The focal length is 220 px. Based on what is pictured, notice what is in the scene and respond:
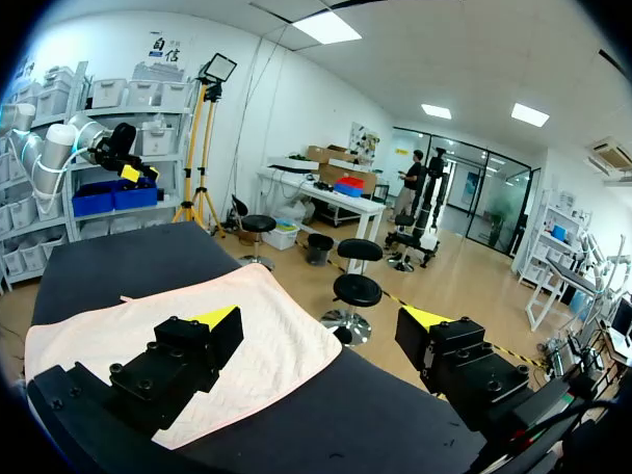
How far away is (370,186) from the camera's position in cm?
294.7

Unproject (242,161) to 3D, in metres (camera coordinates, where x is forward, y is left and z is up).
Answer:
(2.278, 0.831, 0.848)

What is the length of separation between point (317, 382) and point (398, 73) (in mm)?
3141

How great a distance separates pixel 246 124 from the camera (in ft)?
6.946

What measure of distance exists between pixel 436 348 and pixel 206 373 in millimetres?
89

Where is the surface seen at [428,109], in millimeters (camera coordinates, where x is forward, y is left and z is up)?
(2919, -1912, 2179)

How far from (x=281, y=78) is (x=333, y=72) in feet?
3.148

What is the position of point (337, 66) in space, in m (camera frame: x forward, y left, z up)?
(2.342, -0.276, 2.361)

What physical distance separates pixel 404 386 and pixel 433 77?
2982mm

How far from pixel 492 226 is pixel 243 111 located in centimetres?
452.1

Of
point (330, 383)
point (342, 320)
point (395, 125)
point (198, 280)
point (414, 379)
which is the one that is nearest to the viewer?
point (330, 383)

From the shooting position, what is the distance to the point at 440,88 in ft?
6.773

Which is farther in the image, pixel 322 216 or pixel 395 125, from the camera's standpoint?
pixel 395 125

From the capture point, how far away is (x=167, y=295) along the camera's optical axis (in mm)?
416

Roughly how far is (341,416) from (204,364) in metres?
0.312

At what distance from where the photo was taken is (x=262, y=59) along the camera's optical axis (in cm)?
184.3

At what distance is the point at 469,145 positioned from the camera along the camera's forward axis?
3258mm

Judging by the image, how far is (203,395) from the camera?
0.239 metres

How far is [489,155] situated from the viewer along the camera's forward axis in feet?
9.900

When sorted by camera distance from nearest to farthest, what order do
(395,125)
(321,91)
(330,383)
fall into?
1. (330,383)
2. (321,91)
3. (395,125)

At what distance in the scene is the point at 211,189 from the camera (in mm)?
2130

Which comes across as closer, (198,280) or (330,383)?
(330,383)

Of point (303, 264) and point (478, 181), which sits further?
point (478, 181)
